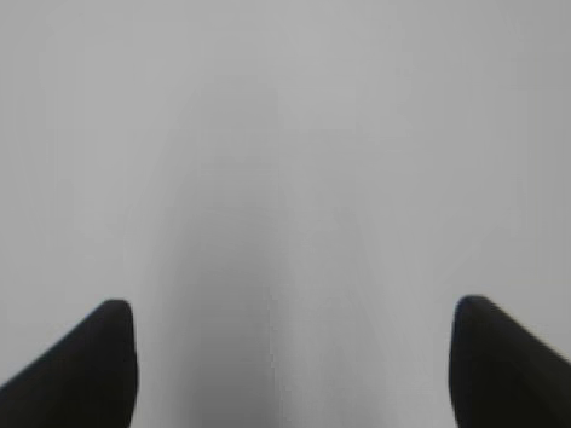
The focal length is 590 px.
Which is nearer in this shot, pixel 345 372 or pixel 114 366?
pixel 114 366

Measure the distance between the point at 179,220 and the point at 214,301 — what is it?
0.06 meters

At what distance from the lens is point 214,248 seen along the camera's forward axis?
1.162 ft

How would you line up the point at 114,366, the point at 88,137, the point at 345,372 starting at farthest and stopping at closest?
the point at 88,137 → the point at 345,372 → the point at 114,366

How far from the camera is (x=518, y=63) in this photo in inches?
15.48

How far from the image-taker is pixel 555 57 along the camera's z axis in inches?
15.49

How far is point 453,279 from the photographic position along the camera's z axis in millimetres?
338

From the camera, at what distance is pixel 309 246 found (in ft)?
1.15

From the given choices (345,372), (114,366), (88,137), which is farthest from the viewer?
(88,137)

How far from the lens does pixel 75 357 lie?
9.6 cm

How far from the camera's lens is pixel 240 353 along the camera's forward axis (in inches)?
12.94

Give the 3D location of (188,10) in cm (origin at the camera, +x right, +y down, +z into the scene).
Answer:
(-7.2, -15.2, 43.3)

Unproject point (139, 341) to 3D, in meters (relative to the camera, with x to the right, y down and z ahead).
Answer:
(-0.080, 0.070, 0.335)

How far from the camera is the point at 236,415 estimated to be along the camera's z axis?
1.038 ft

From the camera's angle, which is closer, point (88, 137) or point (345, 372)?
point (345, 372)

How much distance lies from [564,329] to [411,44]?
20.5cm

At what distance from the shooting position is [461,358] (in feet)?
0.38

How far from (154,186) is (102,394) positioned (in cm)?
27.9

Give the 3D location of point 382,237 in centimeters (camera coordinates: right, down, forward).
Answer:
(5.7, 1.4, 35.0)

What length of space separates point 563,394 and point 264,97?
332mm

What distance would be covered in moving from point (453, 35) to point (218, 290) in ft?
0.77

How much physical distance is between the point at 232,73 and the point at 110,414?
32.7cm

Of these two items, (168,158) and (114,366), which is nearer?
(114,366)
